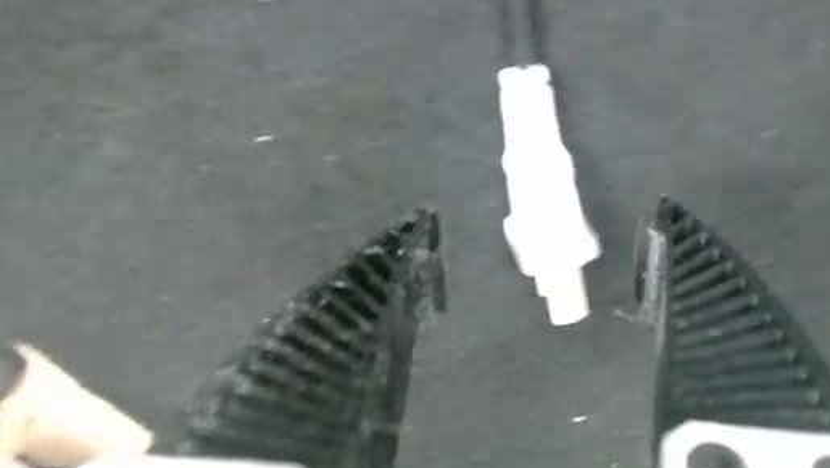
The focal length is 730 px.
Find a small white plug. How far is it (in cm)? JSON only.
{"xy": [553, 242], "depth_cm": 15.8}
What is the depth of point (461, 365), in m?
0.180
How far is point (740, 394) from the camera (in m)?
0.087
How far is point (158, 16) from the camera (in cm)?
14.1
